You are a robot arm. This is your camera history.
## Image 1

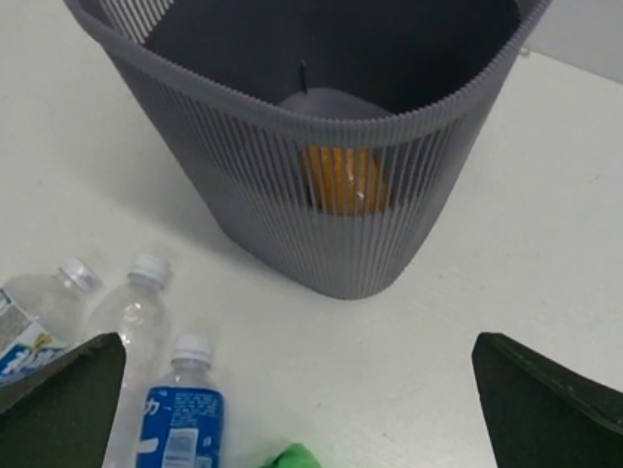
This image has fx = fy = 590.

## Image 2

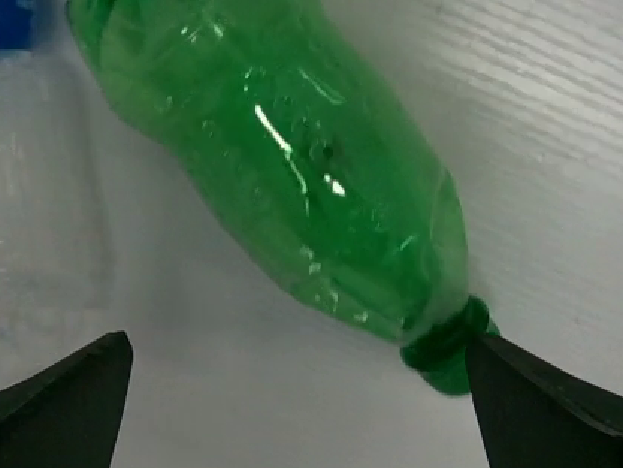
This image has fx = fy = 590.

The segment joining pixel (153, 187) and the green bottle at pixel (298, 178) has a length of 8 cm.
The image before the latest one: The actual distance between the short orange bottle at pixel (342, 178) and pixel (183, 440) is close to 25 cm.
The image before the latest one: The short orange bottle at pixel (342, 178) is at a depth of 30 cm.
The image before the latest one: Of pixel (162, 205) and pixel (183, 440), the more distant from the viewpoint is pixel (162, 205).
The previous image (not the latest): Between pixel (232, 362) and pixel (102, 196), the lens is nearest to pixel (232, 362).
